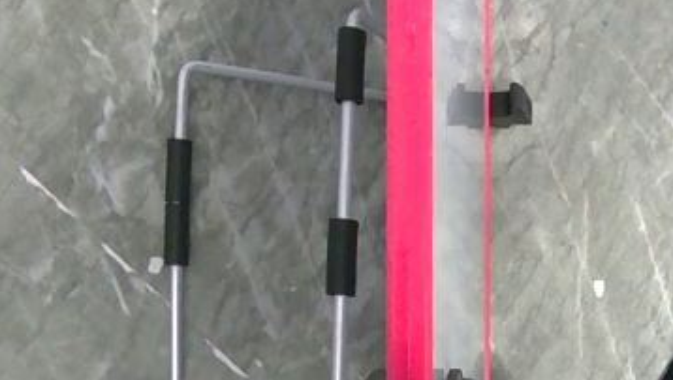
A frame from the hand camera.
[request] Estimate the camera's range to the point at 256,21. Roughly is fine.
[reply] Roughly 38 centimeters from the viewpoint.
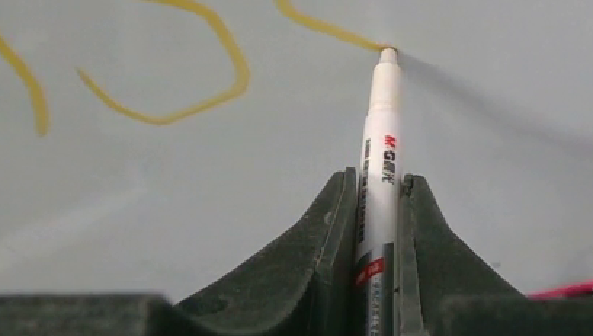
[request] Estimate the camera's range to the white marker pen at 378,133. Roughly is fine.
[reply] Roughly 15 centimeters from the viewpoint.
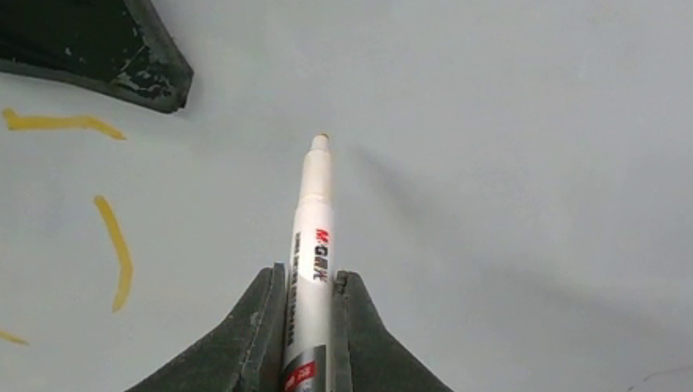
[request] Estimate the camera's range to the point at 426,323. Roughly is fine.
[reply] Roughly 26 centimeters from the viewpoint.
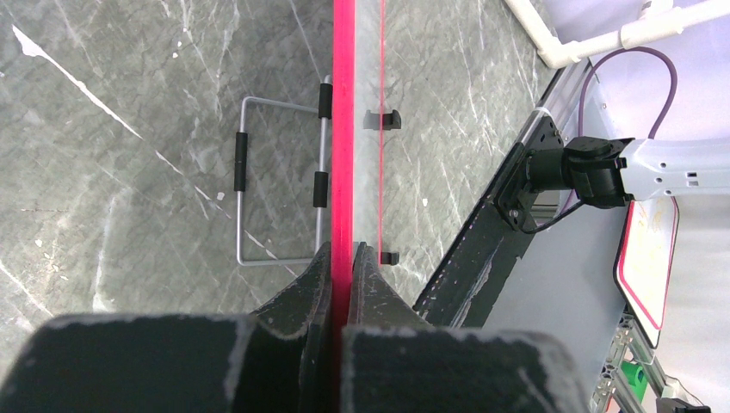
[request] Estimate the camera's range to the point at 151,151. Roughly is fine.
[reply] Roughly 30 centimeters from the viewpoint.
